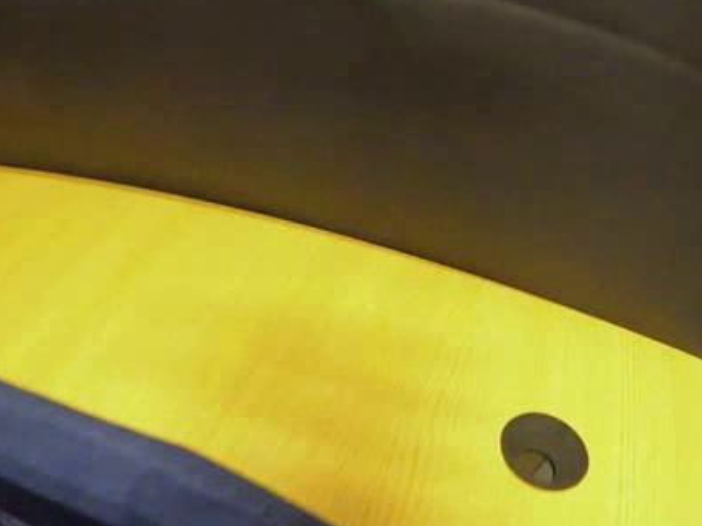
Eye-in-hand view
Prompt: Which is at a greater distance from the camera, the point at <685, 70> or the point at <662, 484>?
A. the point at <685, 70> B. the point at <662, 484>
Response: B

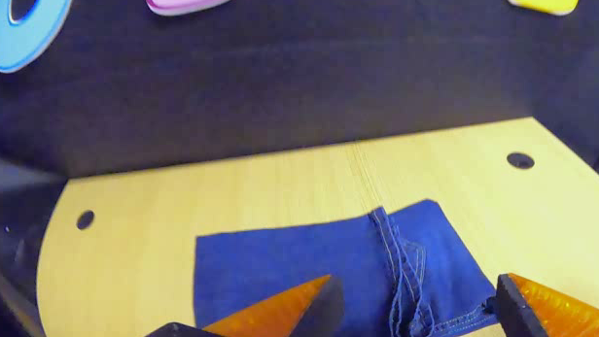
Prompt: Which is at a greater distance from the camera, the point at <282, 272> or the point at <249, 148>?
A. the point at <249, 148> B. the point at <282, 272>
Response: A

